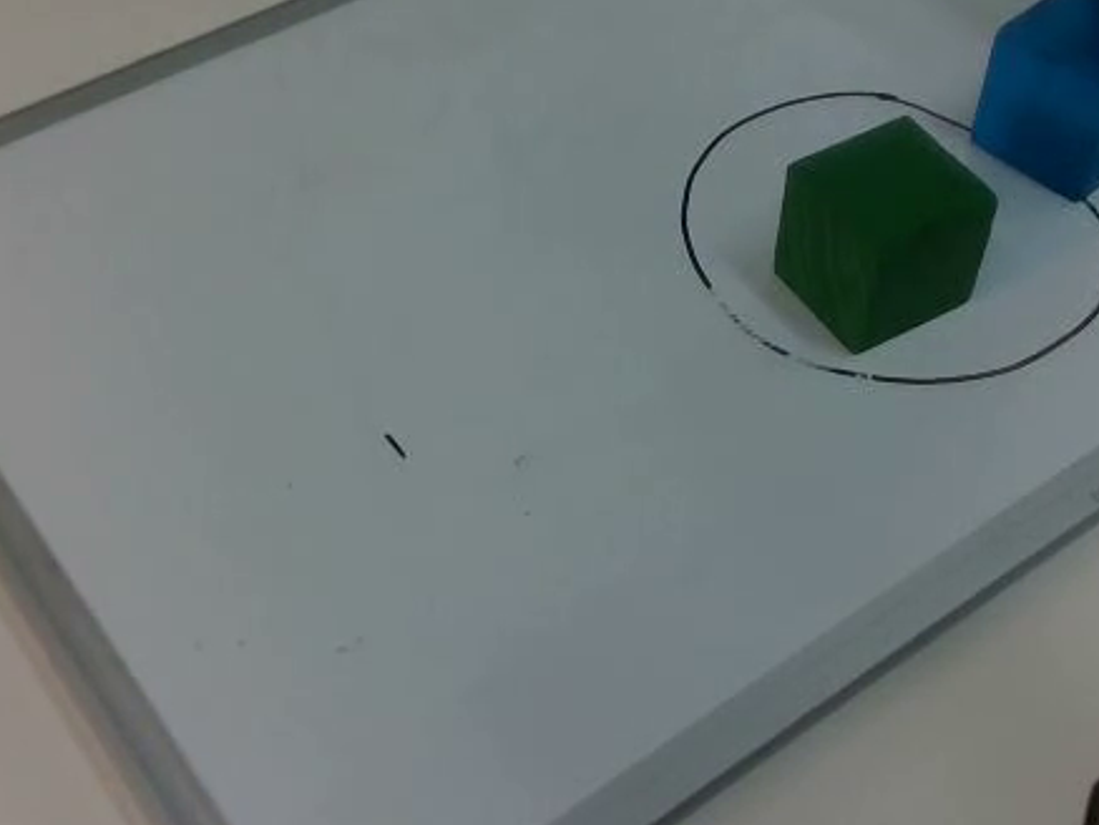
1. How far off is the green cube at 881,232 from whoever took this picture (cm)?
approximately 48.4 centimetres
2. width check, the green cube at 881,232 vs 5 centimetres: is it wider
yes
3. What is the distance between the green cube at 881,232 and the circle at 901,370, measured point to point (cm)?
approximately 5.3 centimetres
